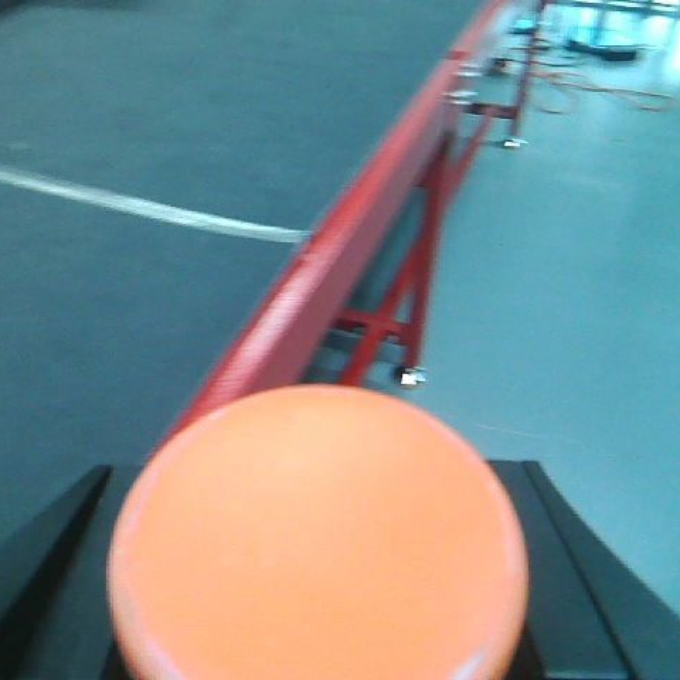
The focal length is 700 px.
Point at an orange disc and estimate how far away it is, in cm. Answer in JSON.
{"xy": [316, 534], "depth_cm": 8.4}
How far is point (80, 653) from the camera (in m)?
0.08
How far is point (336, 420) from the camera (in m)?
0.10
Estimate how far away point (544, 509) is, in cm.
10.3
